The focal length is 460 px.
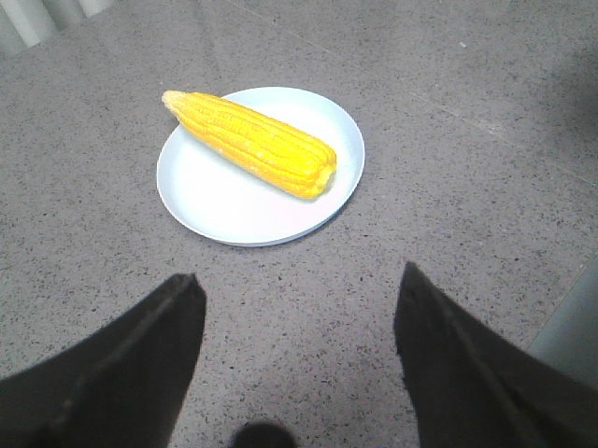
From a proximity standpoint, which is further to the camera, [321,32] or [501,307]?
[321,32]

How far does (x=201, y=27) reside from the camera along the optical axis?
57.9 cm

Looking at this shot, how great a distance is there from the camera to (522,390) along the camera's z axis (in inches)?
2.80

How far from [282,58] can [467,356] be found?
48.0 centimetres

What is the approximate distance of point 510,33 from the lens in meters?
0.50

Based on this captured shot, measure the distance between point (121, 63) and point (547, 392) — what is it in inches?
22.60

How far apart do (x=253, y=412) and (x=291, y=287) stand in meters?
0.09

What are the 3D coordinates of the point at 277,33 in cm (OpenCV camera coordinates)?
(-2.6, -20.5, 55.3)

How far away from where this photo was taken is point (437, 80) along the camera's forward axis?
468 mm

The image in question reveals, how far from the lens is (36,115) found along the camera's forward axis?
1.653 feet

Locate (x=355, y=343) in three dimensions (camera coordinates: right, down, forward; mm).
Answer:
(38, 95, 313)

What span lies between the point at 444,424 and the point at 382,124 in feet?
1.22

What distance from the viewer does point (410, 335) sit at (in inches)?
4.39

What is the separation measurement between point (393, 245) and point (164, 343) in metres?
0.28

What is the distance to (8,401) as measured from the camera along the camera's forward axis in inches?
2.59

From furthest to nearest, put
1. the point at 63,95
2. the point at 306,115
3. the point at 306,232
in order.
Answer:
the point at 63,95 > the point at 306,115 > the point at 306,232

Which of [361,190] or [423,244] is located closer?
[423,244]

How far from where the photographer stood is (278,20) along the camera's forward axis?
570 mm

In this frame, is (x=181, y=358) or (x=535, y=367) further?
(x=181, y=358)

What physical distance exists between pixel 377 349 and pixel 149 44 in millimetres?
458

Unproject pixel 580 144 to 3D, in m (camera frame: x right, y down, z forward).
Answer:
(0.242, -0.051, 0.398)

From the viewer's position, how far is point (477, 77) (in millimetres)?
465

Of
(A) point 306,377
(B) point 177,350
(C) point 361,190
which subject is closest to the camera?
(B) point 177,350
